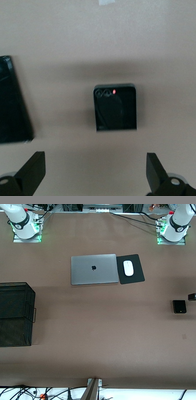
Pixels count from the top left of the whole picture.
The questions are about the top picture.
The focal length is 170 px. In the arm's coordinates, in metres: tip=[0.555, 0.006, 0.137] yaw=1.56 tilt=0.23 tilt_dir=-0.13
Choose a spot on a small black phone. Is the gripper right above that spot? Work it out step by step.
Small black phone: pixel (116, 110)
Where the gripper would land: (103, 104)
Gap right in the image ≈ 0.021 m
Gap up in the image ≈ -0.011 m
Image right, in the arm's axes = (cos(yaw), sin(yaw)) = (cos(1.56), sin(1.56)) = (0.011, 1.000)
Image up, in the arm's axes = (-sin(yaw), cos(yaw)) = (-1.000, 0.011)
Move = gap right × image right + gap up × image up = 0.021 × (0.011, 1.000) + (-0.011) × (-1.000, 0.011) = (0.011, 0.021) m
Goal = tip + move = (0.555, 0.006) + (0.011, 0.021) = (0.566, 0.027) m
Distance to move = √(0.011² + 0.021²) = 0.024 m
Lined up (within 0.02 m)? 0.024 ≥ 0.02, so no
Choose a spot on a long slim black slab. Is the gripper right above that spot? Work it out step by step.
Long slim black slab: pixel (0, 100)
Where the gripper would land: (103, 104)
Gap right in the image ≈ -0.180 m
Gap up in the image ≈ 0.005 m
Image right, in the arm's axes = (cos(yaw), sin(yaw)) = (cos(1.56), sin(1.56)) = (0.011, 1.000)
Image up, in the arm's axes = (-sin(yaw), cos(yaw)) = (-1.000, 0.011)
Move = gap right × image right + gap up × image up = -0.180 × (0.011, 1.000) + 0.005 × (-1.000, 0.011) = (-0.007, -0.180) m
Goal = tip + move = (0.555, 0.006) + (-0.007, -0.180) = (0.548, -0.174) m
Distance to move = √((-0.007)² + (-0.180)²) = 0.180 m
Lined up (within 0.02 m)? 0.180 ≥ 0.02, so no
